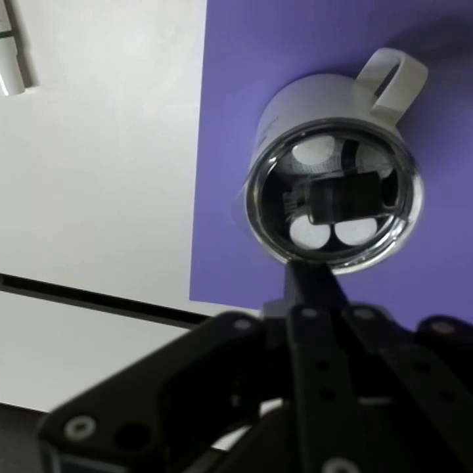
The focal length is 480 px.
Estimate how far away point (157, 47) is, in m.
0.302
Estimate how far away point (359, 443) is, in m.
0.074
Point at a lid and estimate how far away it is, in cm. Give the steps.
Pixel: (276, 191)
Edges: (248, 177), (420, 210)
Apparent size = sqrt((420 - 248)**2 + (210 - 177)**2) = 175 px
Real size ~ 8.4 cm
Distance = focal length * real size / apparent size = 480 * 8.4 / 175 = 23.0 cm
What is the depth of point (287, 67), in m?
0.296
